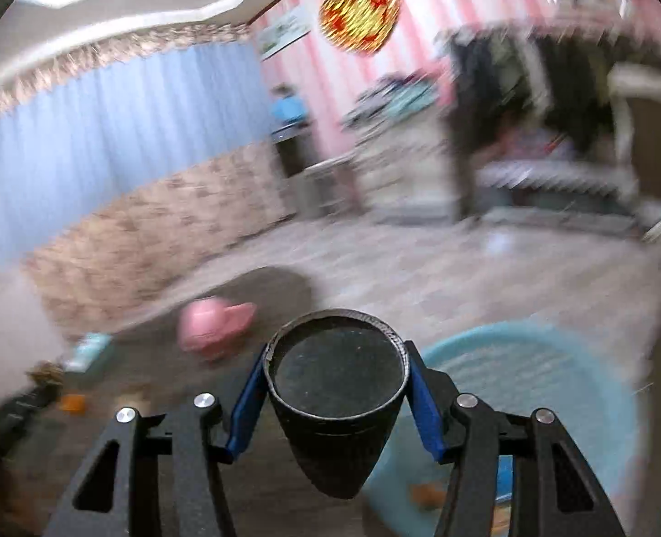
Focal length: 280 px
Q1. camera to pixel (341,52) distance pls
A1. about 2034 millimetres

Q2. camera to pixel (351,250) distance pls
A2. about 1893 millimetres

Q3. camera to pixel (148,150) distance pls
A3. about 1967 millimetres

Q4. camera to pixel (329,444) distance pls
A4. about 85 millimetres

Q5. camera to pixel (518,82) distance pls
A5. about 1044 millimetres

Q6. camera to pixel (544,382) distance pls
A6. about 257 millimetres

